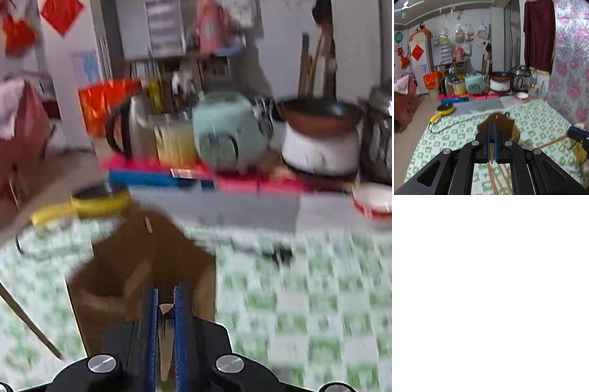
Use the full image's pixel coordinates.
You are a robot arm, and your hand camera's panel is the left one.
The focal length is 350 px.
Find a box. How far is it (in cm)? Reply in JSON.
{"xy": [161, 253], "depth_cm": 36.0}
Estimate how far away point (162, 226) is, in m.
0.350
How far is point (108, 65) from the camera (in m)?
2.435
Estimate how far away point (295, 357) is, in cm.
37.3
